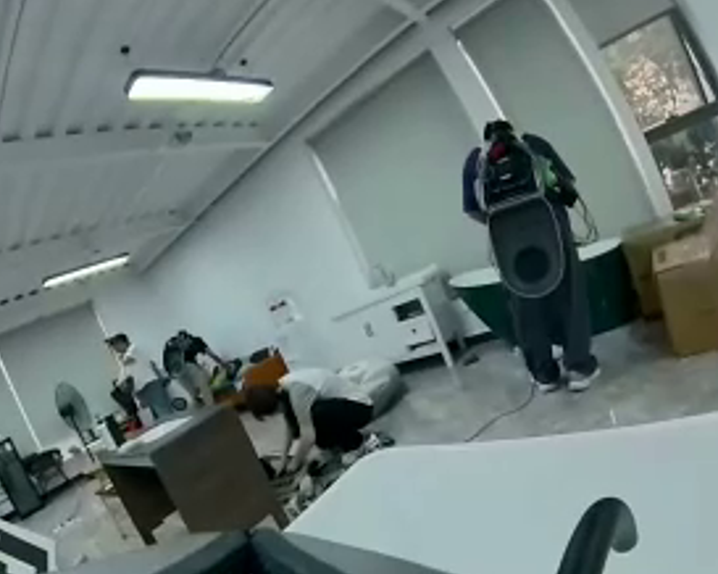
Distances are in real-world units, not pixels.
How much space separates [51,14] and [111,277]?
11.448 feet

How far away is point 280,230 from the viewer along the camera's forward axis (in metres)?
4.43

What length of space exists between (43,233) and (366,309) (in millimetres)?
3390

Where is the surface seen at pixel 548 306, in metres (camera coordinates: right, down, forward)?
(1.006, 0.088, 2.117)

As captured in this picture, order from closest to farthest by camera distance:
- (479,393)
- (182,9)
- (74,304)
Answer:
(182,9), (479,393), (74,304)

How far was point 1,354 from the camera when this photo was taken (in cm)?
331.1

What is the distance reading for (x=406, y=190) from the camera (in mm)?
3767

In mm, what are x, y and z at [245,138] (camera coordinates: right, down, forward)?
(-1053, -1481, 3736)

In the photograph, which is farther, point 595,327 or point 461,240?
point 461,240

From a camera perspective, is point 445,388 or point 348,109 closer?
point 445,388

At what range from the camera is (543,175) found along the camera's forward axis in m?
1.91

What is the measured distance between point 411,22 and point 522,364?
274.7 cm

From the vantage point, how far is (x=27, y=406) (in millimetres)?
3360

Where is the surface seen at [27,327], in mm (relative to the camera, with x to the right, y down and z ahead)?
(-3825, 387, 3613)

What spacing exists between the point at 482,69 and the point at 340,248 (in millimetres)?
2087

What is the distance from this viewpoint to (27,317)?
3710mm

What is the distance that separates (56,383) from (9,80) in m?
3.59

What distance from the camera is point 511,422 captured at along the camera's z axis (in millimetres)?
2079

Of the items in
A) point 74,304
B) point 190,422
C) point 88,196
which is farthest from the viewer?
point 74,304

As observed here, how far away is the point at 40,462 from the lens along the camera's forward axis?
139.97 inches

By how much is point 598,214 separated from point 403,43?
6.948 ft

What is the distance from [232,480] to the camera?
1508mm

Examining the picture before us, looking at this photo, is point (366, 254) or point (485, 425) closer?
point (485, 425)
